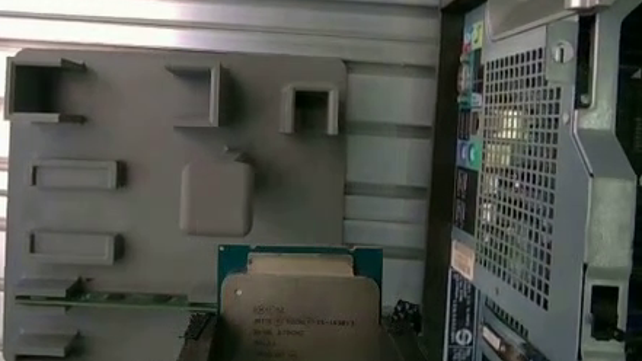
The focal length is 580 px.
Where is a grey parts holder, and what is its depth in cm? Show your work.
Position in the image: (144, 136)
Edge pixels: (9, 209), (342, 213)
Size in pixels = √((342 - 9)² + (213 - 209)²) = 333 px
Real size ≈ 21.6 cm
Distance = focal length · real size / size in pixels = 580 · 21.6 / 333 = 37.6 cm
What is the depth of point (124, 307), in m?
0.352
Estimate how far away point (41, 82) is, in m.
0.371
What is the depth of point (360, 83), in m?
0.379
